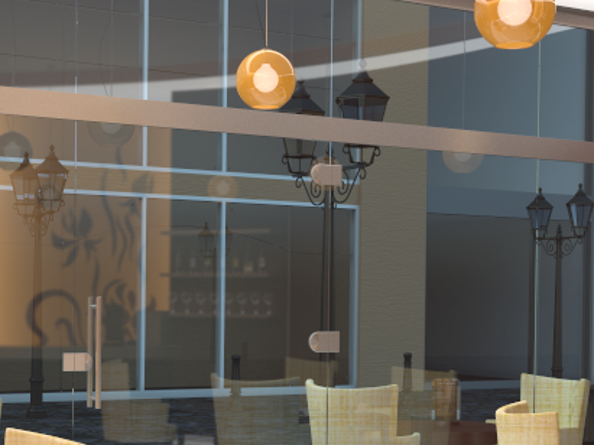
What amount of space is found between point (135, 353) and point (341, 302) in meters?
1.40

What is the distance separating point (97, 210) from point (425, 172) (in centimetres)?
224

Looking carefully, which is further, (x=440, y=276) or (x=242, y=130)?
(x=440, y=276)

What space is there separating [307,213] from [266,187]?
0.31 meters

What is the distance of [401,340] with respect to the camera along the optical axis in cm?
796

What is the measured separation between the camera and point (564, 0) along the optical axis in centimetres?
869

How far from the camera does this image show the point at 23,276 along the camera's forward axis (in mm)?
6669

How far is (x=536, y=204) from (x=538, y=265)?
15.8 inches

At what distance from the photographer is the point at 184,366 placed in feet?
23.5

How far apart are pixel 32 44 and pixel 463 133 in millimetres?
2900

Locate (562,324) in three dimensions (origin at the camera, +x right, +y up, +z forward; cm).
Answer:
(178, -69, 868)

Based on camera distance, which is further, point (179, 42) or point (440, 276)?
point (440, 276)

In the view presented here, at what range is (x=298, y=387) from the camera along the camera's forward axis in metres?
7.55

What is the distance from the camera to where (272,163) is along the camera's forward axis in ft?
24.7

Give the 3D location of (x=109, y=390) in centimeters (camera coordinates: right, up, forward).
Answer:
(-102, -92, 690)

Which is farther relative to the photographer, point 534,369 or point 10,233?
point 534,369

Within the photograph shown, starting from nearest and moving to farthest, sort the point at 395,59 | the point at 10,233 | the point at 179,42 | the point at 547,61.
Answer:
the point at 10,233, the point at 179,42, the point at 395,59, the point at 547,61

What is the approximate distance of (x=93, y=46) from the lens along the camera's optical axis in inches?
274

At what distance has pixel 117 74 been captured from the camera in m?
7.02

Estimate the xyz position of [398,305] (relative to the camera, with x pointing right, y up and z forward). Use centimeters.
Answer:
(62, -52, 797)

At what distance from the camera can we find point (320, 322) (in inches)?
301

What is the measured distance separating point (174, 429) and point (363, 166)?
6.57 ft

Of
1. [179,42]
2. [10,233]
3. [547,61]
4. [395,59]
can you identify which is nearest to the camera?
[10,233]
